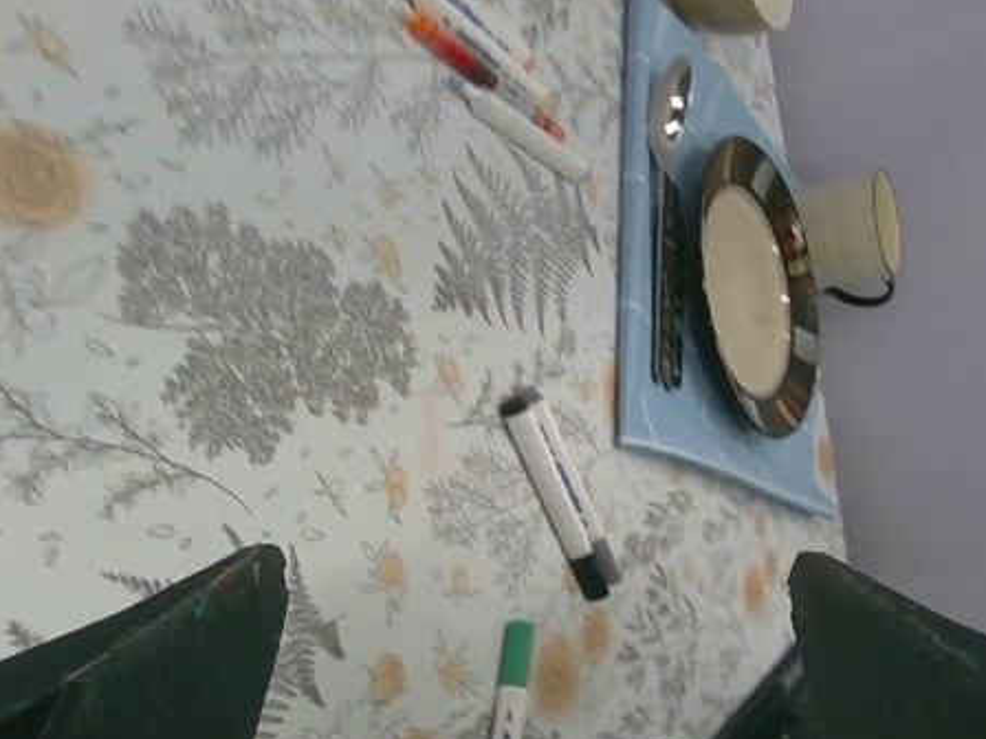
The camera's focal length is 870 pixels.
Ignoring sideways offset, the green cap located at x=520, y=638 is ahead of the fingertips along the gripper's axis by 11 cm.
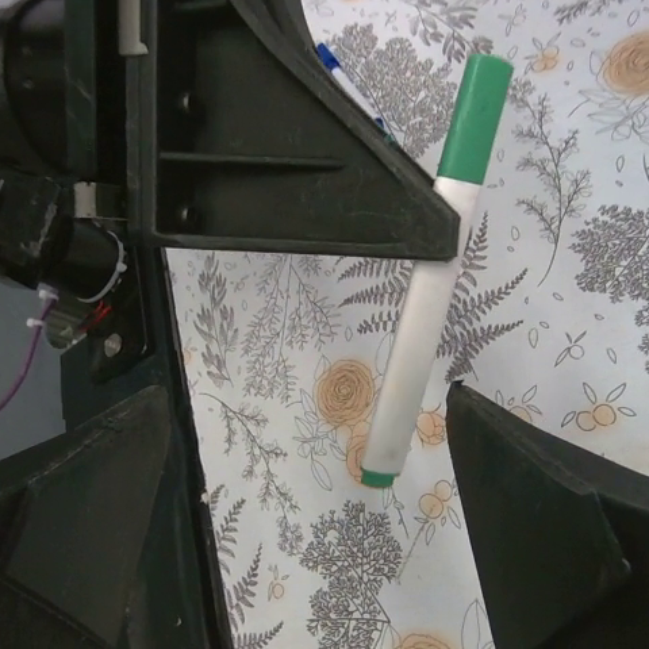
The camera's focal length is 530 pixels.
Ignoring sideways offset, the thin white pen barrel located at x=434, y=277 is ahead of the fingertips along the gripper's axis by 2 cm.
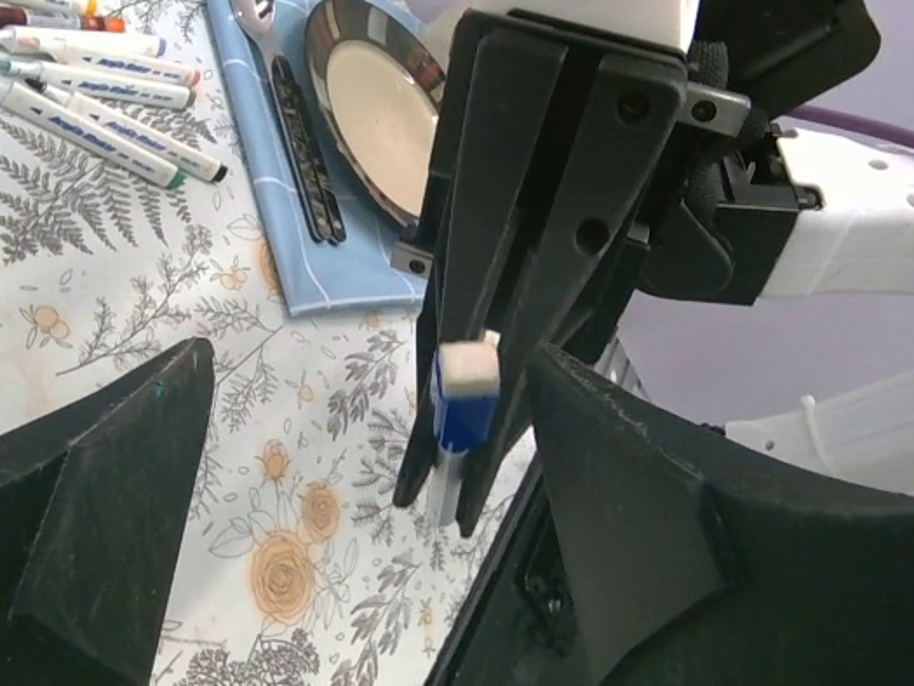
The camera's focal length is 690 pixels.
Ignoring sideways offset, the white pen located at x=14, y=94 is ahead of the fingertips along the gripper's axis by 17 cm.
